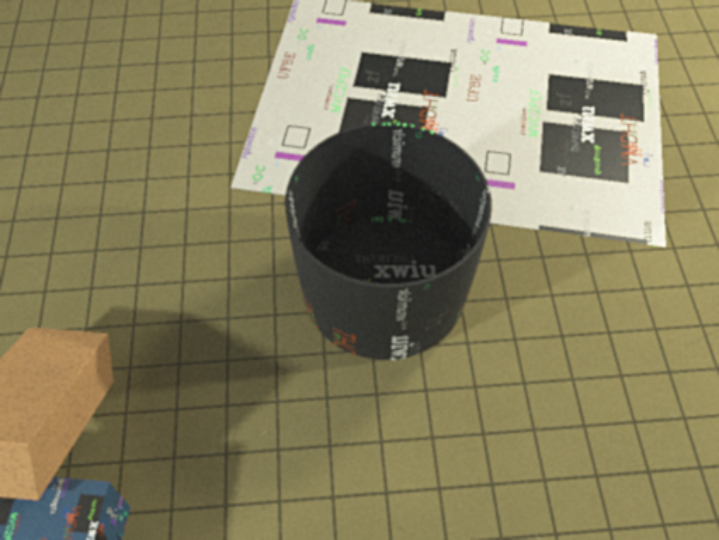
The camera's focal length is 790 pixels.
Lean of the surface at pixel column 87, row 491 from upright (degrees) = 90
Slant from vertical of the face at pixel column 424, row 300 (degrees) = 2
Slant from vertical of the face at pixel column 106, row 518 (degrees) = 1
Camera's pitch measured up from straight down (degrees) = 33
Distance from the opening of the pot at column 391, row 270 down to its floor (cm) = 8
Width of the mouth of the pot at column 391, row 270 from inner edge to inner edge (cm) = 11
